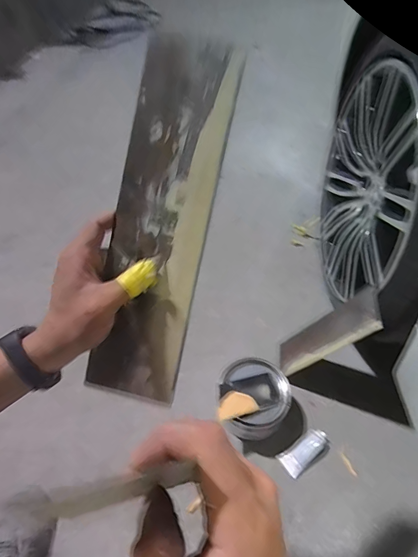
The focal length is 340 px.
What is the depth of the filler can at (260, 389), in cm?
76.3
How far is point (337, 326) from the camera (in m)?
0.74
